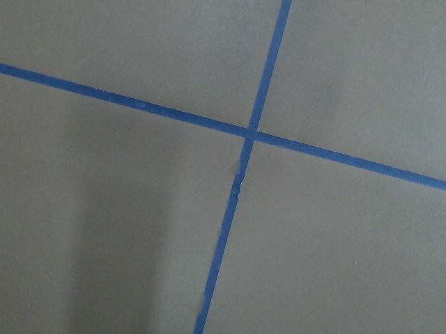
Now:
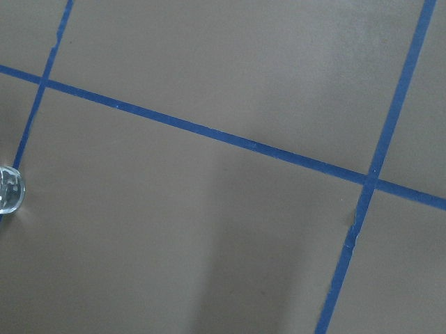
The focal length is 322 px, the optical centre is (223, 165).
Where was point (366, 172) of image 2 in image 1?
[246, 126]
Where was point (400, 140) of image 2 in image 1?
[274, 96]
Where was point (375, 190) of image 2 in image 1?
[255, 141]
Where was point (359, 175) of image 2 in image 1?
[240, 128]
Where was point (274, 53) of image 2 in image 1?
[157, 10]
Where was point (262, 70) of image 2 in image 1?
[146, 28]
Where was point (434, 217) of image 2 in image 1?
[302, 161]
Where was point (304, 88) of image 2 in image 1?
[188, 46]
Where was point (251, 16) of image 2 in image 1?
out of view
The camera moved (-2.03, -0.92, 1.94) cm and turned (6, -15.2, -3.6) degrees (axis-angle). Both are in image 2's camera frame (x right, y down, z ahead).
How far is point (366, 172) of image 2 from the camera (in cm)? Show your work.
Match in image 1: (246, 126)
Lens distortion: small
Corrected for the turn = (246, 126) rotated by (-6, 15.2, 3.6) degrees = (337, 163)
Parallax in x = 337 − 366 = -29 px
Pixels from centre = 337 − 223 = 114 px
Depth = (focal length × move right − pixels from centre × move ahead) / parallax = (322 × (-2.03) − 114 × 1.94) / (-29) = (-653.66 − 221.16) / (-29) = -874.82 / (-29) = 30.2 cm
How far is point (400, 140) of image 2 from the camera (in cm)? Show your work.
Match in image 1: (274, 96)
Lens distortion: small
Corrected for the turn = (274, 96) rotated by (-6, 15.2, 3.6) degrees = (370, 133)
Parallax in x = 370 − 400 = -30 px
Pixels from centre = 370 − 223 = 147 px
Depth = (focal length × move right − pixels from centre × move ahead) / parallax = (322 × (-2.03) − 147 × 1.94) / (-30) = (-653.66 − 285.18) / (-30) = -938.84 / (-30) = 31.3 cm
